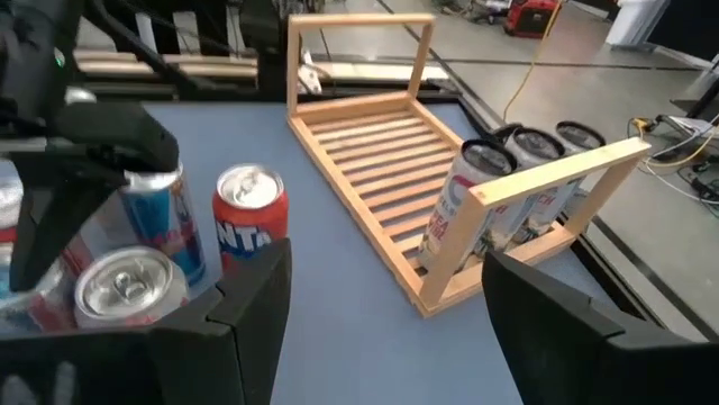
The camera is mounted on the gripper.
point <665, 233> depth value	2.058m
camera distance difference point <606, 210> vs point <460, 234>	1.813m
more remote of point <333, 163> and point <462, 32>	point <462, 32>
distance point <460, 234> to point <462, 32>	4.503m
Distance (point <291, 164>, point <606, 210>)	2.194m
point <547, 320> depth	0.083m
